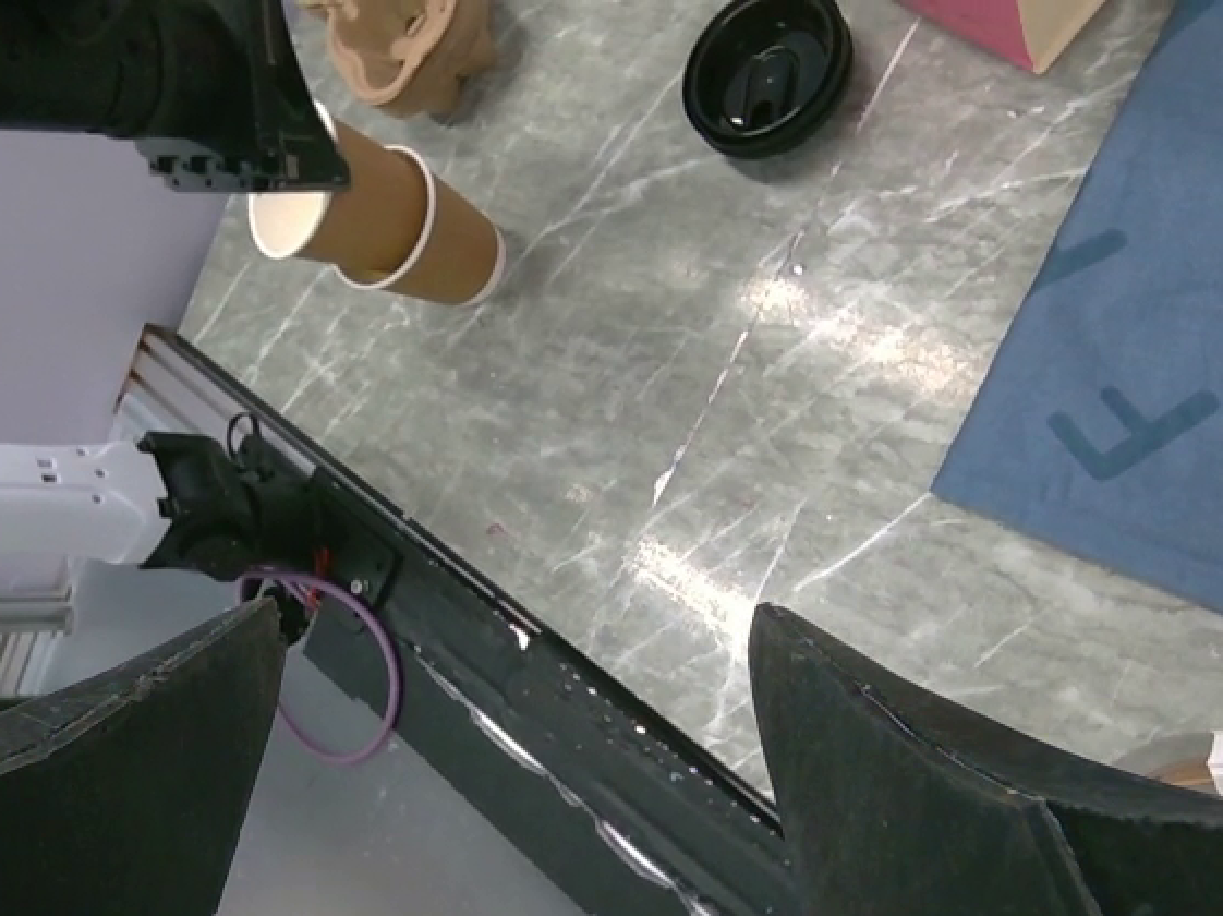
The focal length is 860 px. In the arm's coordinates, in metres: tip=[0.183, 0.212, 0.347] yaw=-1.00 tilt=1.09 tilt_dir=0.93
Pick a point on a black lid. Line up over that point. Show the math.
Black lid: pixel (770, 64)
Where the gripper would land: (920, 613)
Error right in the image ≈ -0.057 m
Error up in the image ≈ 0.299 m
Image right, in the arm's axes = (cos(yaw), sin(yaw)) = (cos(-1.00), sin(-1.00)) = (0.540, -0.841)
Image up, in the arm's axes = (-sin(yaw), cos(yaw)) = (0.841, 0.540)
Move = error right * image right + error up * image up = -0.057 * (0.540, -0.841) + 0.299 * (0.841, 0.540) = (0.221, 0.209) m
New position = tip + move = (0.183, 0.212) + (0.221, 0.209) = (0.404, 0.421) m
Length of the move = sqrt(0.221^2 + 0.209^2) = 0.304 m
Lined up before the move (within 0.02 m)? 0.304 >= 0.02, so no
